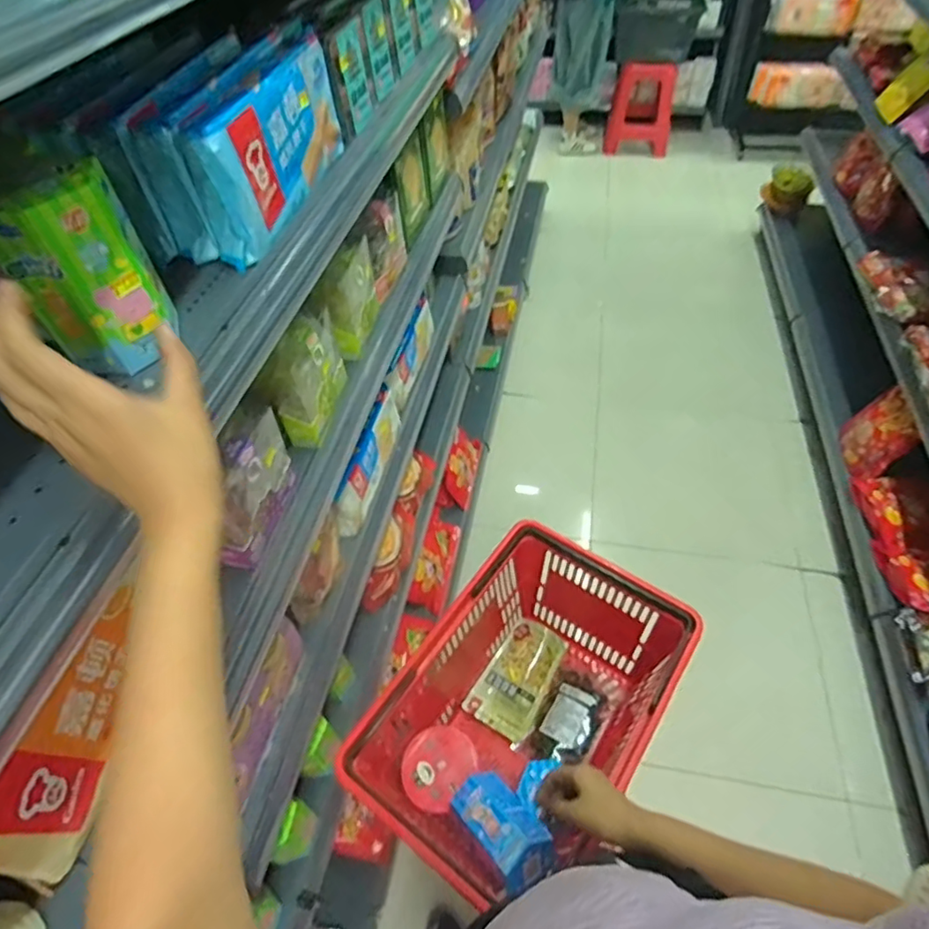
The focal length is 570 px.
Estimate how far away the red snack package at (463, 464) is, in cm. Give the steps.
Edge pixels: (470, 437), (453, 503)
Physical span ≈ 18.8 cm
Span in the image = √((470 − 453)² + (503 − 437)²) = 68 px
Distance = focal length × physical span ÷ span in the image = 570 × 18.8 ÷ 68 = 157.6 cm
